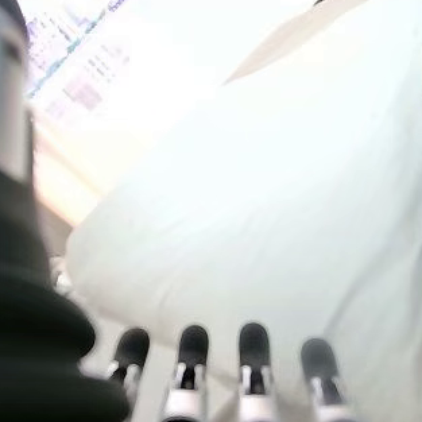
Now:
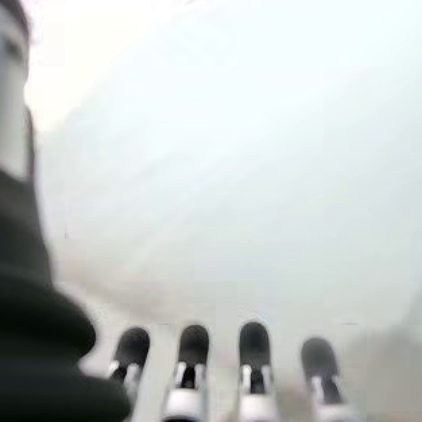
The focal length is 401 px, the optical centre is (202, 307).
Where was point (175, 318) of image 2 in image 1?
hidden
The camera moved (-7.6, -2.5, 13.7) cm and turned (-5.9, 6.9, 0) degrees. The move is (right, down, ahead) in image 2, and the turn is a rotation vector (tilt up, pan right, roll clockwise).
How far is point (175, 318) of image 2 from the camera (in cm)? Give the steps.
In image 1: hidden, so can't triangulate
Depth by eye: about 43.1 cm
